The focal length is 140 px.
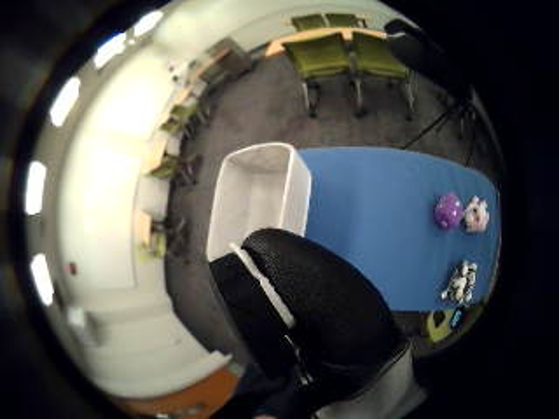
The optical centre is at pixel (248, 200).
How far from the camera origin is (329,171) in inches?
14.65

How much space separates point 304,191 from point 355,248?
0.223 meters

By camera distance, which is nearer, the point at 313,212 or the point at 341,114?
the point at 313,212

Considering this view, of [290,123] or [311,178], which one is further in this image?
[290,123]

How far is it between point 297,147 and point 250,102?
3.629 feet

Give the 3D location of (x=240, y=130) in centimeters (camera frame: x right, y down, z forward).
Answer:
(-10.6, -93.0, 165.6)

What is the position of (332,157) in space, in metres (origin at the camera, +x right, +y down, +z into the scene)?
(0.262, -0.133, 0.368)

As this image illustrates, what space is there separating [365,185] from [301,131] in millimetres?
1094

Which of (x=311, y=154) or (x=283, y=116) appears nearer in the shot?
(x=311, y=154)

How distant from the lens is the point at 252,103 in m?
1.623

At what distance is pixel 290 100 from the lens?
1.285 metres

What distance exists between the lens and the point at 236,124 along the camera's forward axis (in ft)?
5.613

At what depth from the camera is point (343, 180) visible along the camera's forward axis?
1.130ft

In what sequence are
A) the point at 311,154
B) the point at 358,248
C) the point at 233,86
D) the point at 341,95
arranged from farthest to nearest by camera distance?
1. the point at 233,86
2. the point at 341,95
3. the point at 311,154
4. the point at 358,248

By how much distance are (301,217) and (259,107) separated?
5.686ft

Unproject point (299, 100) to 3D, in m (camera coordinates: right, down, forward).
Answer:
(0.567, -1.113, 1.221)

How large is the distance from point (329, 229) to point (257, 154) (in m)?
0.304

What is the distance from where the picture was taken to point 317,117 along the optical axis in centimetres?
109.5

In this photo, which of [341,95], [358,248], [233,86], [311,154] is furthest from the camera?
[233,86]

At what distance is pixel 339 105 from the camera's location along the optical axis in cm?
96.4

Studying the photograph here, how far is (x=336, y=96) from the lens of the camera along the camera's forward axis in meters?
0.985

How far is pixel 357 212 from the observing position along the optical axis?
312 millimetres

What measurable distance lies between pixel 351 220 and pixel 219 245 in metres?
0.401
